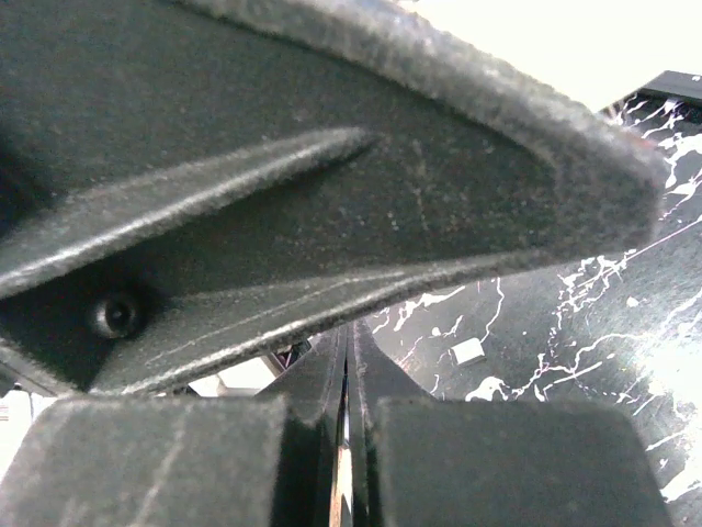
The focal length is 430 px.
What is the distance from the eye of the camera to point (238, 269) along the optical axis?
0.059 meters

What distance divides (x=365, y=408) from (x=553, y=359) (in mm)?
229

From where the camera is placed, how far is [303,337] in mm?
59

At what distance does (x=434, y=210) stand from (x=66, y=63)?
0.040 meters

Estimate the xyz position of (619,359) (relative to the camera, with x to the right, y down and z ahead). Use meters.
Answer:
(0.152, 0.052, 0.242)

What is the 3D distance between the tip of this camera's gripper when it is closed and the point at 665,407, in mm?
188

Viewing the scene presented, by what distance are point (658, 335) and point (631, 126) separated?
139 millimetres

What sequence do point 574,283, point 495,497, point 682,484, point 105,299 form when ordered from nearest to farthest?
point 495,497, point 105,299, point 682,484, point 574,283

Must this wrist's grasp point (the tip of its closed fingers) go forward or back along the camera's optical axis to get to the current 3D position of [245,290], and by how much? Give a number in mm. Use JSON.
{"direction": "back", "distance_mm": 88}

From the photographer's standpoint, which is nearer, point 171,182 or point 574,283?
point 171,182

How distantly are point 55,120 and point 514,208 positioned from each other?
0.164 ft

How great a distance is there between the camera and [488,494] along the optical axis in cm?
2.9

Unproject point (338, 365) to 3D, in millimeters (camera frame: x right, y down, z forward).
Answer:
(-3, 22, 98)

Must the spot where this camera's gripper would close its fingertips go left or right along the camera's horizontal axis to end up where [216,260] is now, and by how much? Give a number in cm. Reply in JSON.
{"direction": "left", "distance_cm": 1.7}

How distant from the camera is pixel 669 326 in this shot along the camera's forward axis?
0.232 meters

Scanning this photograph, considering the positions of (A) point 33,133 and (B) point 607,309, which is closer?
(A) point 33,133

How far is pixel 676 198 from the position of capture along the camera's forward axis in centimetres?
25.1

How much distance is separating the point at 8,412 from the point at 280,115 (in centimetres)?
90.8

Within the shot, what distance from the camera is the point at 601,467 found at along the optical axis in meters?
0.030

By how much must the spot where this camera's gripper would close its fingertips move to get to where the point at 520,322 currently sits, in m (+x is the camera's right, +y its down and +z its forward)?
(0.113, 0.016, 0.133)

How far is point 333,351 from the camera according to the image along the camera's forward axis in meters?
0.108

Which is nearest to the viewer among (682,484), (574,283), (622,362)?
(682,484)

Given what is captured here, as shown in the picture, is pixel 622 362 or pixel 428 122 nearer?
pixel 428 122

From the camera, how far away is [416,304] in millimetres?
337

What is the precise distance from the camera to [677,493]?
0.208 meters

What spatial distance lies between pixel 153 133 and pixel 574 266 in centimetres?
28.1

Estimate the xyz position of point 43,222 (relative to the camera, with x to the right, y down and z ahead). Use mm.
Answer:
(-37, -5, 51)
